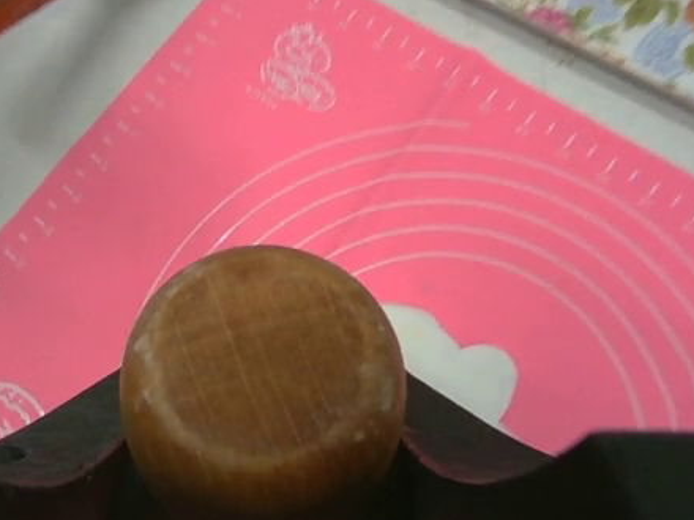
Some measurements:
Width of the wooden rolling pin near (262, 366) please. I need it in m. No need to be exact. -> Close to 0.03 m.
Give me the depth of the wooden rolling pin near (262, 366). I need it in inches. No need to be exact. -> 3 in or so.
